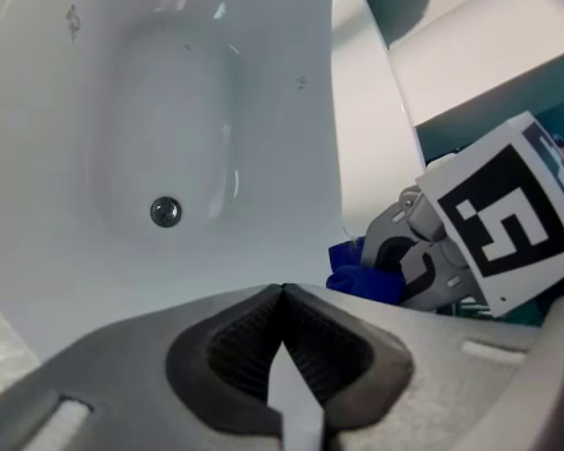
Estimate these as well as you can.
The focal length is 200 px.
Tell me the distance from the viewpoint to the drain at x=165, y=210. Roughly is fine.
41 cm

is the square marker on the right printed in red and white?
No, it's black and white.

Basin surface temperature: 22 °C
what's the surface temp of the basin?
22 °C

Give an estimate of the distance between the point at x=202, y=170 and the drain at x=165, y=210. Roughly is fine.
13 cm

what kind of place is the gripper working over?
It's over a smooth white basin, like a sink or bathtub.

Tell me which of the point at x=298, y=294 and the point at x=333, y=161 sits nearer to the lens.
The point at x=298, y=294

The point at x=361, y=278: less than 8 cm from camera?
No

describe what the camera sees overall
The view looks down past a grey gripper with black ribbed fingers into a white basin that looks like a sink or tub, with a round drain in it. On the right there's another grey gripper-like device carrying a black and white square marker, with something dark blue at its tip. Behind it are white surfaces and some teal areas.

